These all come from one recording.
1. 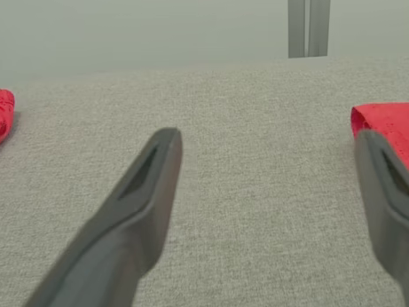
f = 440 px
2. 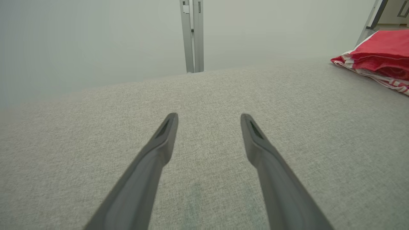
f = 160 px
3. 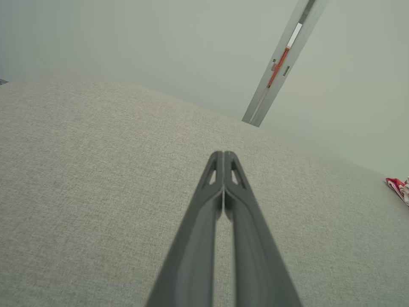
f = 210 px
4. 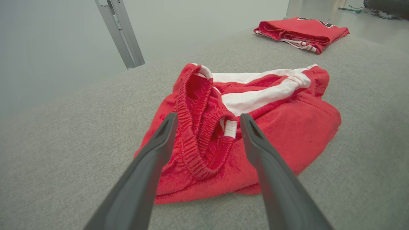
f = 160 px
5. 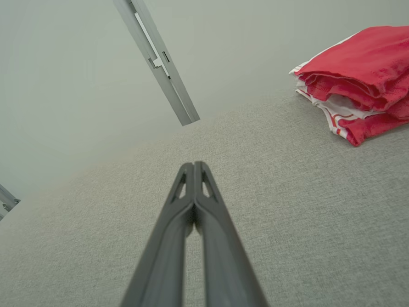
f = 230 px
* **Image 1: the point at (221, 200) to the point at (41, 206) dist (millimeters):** 126
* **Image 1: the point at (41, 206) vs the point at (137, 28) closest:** point at (41, 206)
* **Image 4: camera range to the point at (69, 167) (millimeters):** 177
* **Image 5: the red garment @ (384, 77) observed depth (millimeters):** 220
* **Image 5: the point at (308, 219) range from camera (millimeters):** 213
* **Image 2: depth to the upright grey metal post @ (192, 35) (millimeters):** 612
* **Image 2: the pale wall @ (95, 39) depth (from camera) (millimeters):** 525
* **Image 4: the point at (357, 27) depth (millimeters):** 1544
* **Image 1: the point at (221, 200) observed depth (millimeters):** 296
